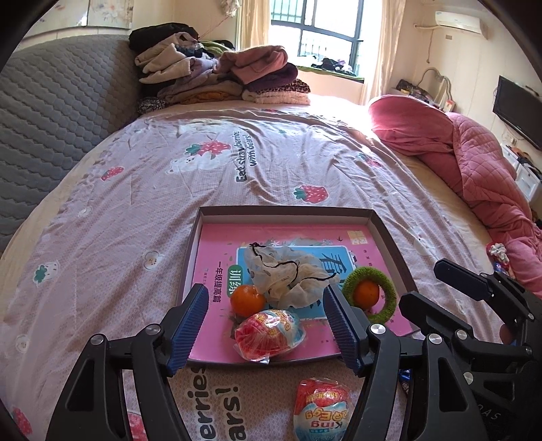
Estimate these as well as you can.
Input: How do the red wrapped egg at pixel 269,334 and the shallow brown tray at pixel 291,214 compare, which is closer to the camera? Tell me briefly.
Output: I'd say the red wrapped egg.
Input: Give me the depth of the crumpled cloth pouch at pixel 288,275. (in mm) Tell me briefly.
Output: 222 millimetres.
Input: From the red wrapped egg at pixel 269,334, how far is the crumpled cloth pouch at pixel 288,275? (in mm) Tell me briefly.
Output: 72 millimetres
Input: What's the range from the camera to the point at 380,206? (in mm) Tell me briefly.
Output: Maybe 405 millimetres.
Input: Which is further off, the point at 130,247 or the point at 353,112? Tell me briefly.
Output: the point at 353,112
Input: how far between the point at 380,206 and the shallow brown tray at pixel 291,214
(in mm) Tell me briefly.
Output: That's roughly 218 millimetres.
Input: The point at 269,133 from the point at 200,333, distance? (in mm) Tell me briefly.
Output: About 573 millimetres, straight-line.
